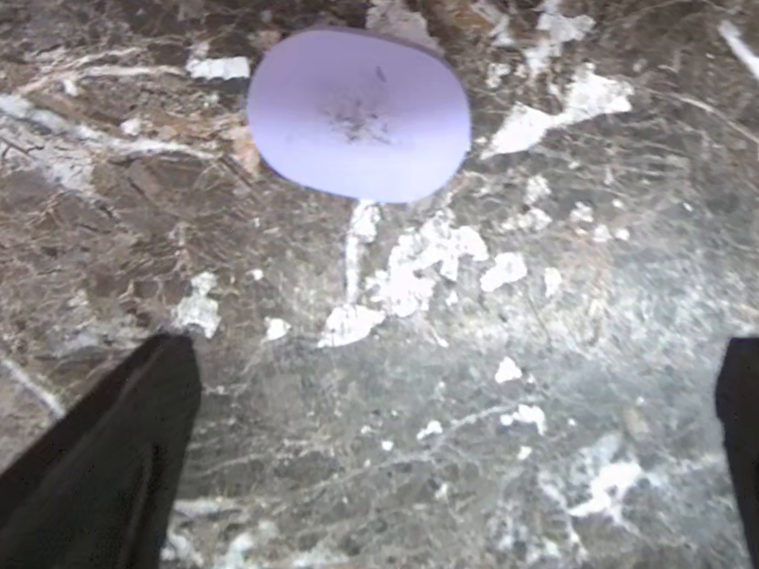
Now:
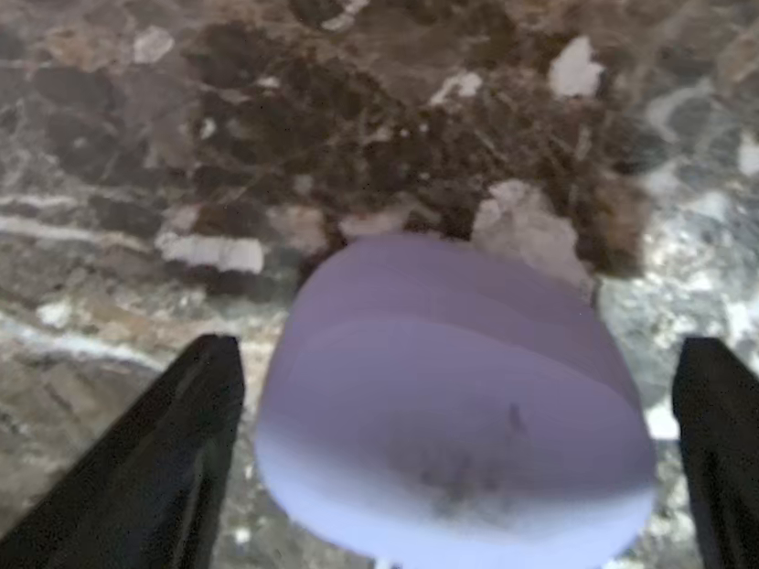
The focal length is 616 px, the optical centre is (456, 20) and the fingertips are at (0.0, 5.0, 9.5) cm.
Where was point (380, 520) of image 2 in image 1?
[319, 148]
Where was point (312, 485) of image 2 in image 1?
[282, 136]
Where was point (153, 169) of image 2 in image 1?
[182, 21]
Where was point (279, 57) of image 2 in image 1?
out of view
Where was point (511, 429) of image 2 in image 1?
[379, 80]
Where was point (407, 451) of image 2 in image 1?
[327, 103]
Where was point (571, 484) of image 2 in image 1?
[417, 109]
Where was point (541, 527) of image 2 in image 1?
[406, 140]
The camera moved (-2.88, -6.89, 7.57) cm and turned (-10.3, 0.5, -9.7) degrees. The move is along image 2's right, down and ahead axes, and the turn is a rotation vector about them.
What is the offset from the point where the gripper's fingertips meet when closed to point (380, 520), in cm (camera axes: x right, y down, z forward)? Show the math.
Same point in image 1: (319, 148)
Lens distortion: small
Corrected for the turn = (319, 148) rotated by (10.3, -0.5, 9.7) degrees = (306, 11)
Disparity in y = 11 - 520 = -509 px
Pixels from centre = 11 - 20 = -9 px
Depth = (focal length * move down - pixels from centre * move ahead) / disparity = (616 * (-6.89) - (-9) * 7.57) / (-509) = (-4244.24 - (-68.13)) / (-509) = -4176.11 / (-509) = 8.2 cm
Right of the camera ≈ -1.0 cm
Down from the camera ≈ 6.2 cm
From the fingertips = (right, down, depth) - fingertips = (-1.0, 6.2, 8.2) - (0.0, 5.0, 9.5) = (-1.0, 1.2, -1.3) cm
Between the fingers? yes
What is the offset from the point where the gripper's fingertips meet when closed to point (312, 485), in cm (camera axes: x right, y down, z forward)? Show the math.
Same point in image 1: (282, 136)
Lens distortion: small
Corrected for the turn = (282, 136) rotated by (10.3, -0.5, 9.7) degrees = (271, -6)
Disparity in y = -6 - 485 = -491 px
Pixels from centre = -6 - 20 = -26 px
Depth = (focal length * move down - pixels from centre * move ahead) / disparity = (616 * (-6.89) - (-26) * 7.57) / (-491) = (-4244.24 - (-196.82)) / (-491) = -4047.42 / (-491) = 8.2 cm
Right of the camera ≈ -1.9 cm
Down from the camera ≈ 5.8 cm
From the fingertips = (right, down, depth) - fingertips = (-1.9, 5.8, 8.2) - (0.0, 5.0, 9.5) = (-1.9, 0.8, -1.3) cm
Between the fingers? yes
